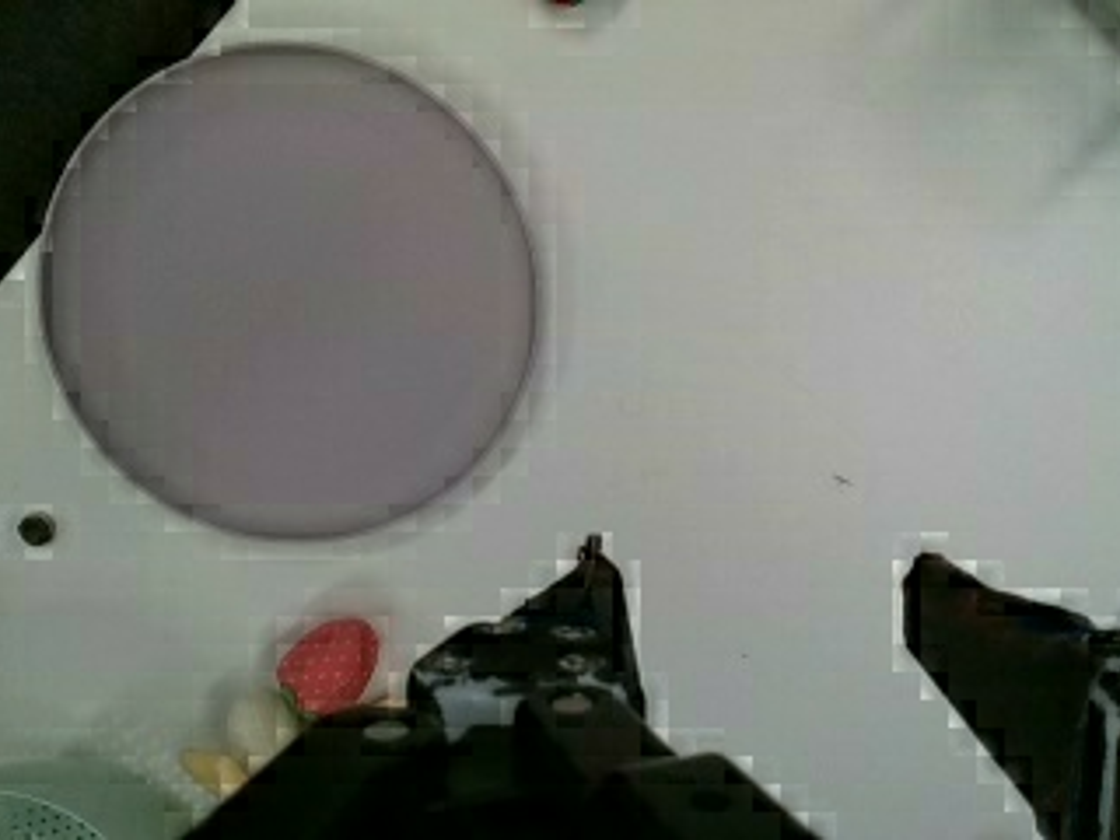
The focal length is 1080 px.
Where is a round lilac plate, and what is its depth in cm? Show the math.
Pixel: (288, 292)
Opposite edges: (43, 292), (537, 292)
Span in pixels = 537 - 43 = 494 px
Actual span: about 21.7 cm
Distance = focal length * actual span / span in pixels = 1080 * 21.7 / 494 = 47.4 cm
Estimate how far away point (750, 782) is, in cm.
8.9
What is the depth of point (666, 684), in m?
0.49
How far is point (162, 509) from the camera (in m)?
0.50
